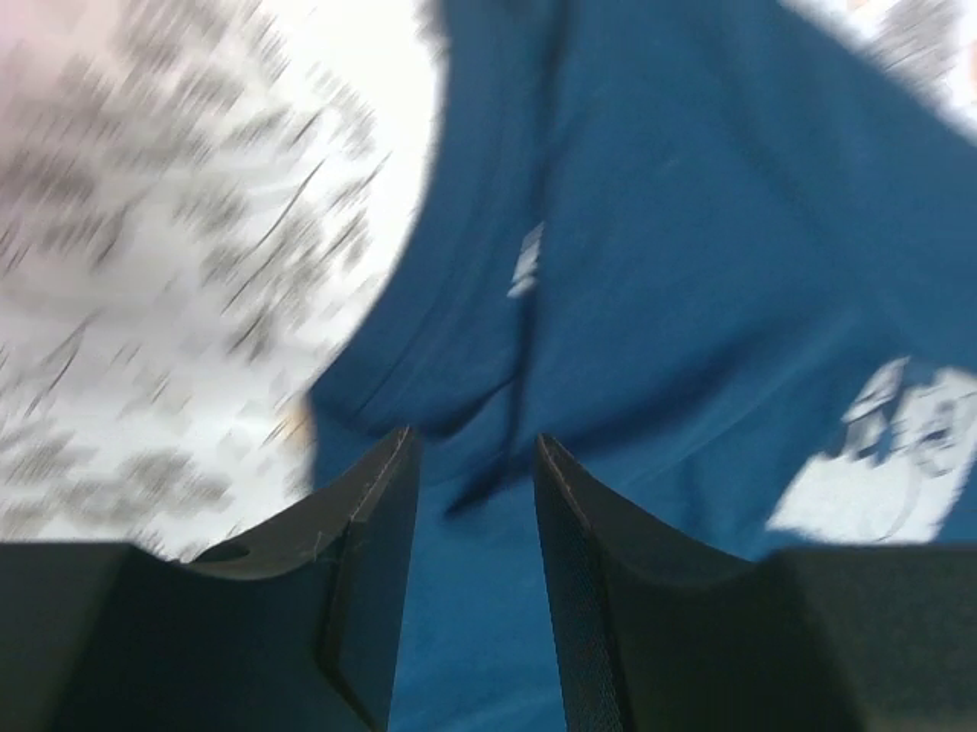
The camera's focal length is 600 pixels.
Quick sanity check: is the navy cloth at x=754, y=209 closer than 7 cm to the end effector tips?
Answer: No
